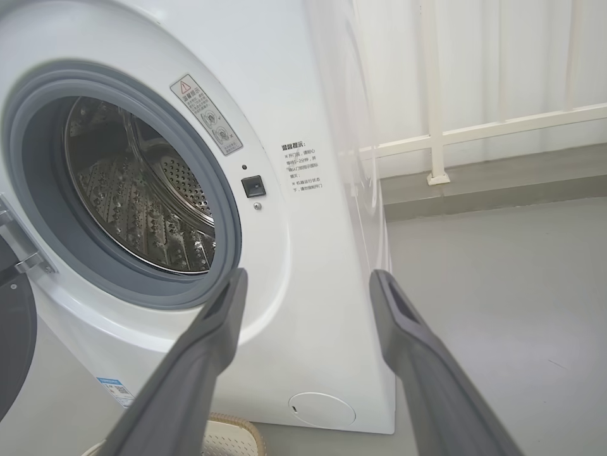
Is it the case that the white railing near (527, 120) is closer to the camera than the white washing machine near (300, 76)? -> No.
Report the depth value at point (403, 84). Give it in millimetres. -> 953
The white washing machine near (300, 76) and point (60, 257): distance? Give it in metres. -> 0.423
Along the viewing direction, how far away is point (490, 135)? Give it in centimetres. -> 96.7
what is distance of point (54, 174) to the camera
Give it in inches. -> 16.1
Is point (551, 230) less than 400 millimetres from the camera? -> No.
